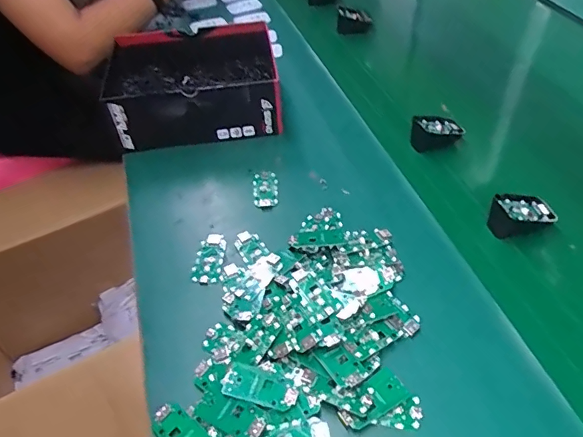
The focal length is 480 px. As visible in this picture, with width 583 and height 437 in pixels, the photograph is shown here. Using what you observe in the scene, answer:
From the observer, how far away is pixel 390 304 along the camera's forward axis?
48.3cm

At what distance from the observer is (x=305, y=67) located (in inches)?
33.05

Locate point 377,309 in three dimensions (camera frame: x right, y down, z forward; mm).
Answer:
(85, 90, 476)

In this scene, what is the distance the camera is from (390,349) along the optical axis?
451mm

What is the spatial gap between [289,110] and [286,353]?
1.410ft

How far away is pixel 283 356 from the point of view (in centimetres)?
44.1

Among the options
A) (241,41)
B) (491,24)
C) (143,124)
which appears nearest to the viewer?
(143,124)

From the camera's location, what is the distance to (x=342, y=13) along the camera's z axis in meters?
0.940

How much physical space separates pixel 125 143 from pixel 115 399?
43.8 centimetres

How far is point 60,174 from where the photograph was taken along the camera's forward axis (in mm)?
1228

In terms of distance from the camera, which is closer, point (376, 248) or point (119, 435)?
point (376, 248)

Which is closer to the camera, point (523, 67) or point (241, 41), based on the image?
point (241, 41)

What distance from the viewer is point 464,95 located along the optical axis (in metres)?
1.546

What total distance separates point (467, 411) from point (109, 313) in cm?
99.7

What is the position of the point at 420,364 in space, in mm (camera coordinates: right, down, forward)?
(118, 134, 441)

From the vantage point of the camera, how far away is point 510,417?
0.413m

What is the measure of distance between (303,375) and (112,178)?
838 millimetres

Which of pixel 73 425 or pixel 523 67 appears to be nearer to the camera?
pixel 73 425

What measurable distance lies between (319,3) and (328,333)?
878 mm

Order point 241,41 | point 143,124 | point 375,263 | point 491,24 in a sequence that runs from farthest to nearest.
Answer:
point 491,24 > point 241,41 > point 143,124 > point 375,263

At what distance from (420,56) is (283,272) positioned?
4.224 feet

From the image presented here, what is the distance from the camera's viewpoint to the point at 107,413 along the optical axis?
2.692 ft

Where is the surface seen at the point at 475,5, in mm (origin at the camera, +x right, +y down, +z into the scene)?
(548, -634, 1432)
